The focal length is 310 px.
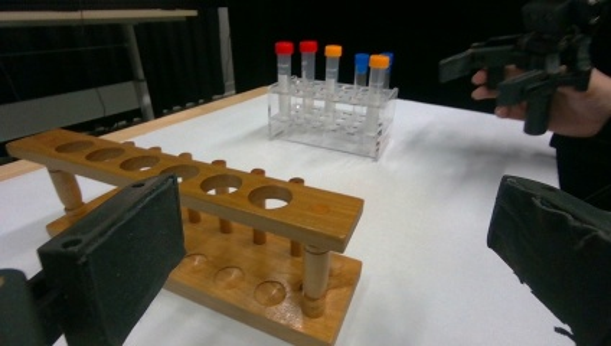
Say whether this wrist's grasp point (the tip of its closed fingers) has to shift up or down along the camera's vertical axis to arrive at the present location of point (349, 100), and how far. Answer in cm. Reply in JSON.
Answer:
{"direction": "up", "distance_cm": 9.6}

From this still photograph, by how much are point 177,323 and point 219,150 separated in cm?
25.1

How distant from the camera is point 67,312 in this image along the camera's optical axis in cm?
5.7

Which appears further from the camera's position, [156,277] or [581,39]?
[581,39]

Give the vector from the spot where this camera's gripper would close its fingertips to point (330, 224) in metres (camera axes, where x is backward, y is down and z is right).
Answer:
(-0.028, 0.015, 0.002)

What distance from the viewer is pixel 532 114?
1.143 ft

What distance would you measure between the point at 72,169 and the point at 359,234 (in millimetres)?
211

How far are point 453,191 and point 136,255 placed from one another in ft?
1.063

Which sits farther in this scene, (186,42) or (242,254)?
(186,42)

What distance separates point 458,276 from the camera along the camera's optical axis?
22.7 cm

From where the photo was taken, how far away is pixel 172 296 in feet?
0.676

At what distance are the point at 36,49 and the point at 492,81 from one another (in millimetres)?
2055

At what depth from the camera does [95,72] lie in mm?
1839

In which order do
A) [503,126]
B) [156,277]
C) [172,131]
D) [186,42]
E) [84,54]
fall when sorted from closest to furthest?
1. [156,277]
2. [172,131]
3. [503,126]
4. [84,54]
5. [186,42]

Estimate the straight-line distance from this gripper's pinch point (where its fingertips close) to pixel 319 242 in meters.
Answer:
0.034

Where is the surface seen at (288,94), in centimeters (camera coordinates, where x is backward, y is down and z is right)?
(-39.9, -10.1, -2.1)

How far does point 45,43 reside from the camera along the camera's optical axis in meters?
1.595

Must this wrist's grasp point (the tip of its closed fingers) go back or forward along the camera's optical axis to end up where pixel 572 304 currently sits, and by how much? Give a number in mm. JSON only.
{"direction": "back", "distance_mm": 49}

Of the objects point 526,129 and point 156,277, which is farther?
point 526,129

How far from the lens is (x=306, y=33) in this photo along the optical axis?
3.937 ft

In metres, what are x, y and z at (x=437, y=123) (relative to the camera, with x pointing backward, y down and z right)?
(-0.510, -0.082, 0.216)

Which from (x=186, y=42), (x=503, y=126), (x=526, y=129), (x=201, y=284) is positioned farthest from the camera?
(x=186, y=42)

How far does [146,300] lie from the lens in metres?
0.073

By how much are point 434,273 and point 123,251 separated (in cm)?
21.8

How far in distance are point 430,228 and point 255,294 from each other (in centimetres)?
16.3

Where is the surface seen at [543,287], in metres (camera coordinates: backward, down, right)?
(-0.071, 0.026, 0.054)

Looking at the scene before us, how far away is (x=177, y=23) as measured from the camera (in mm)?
2229
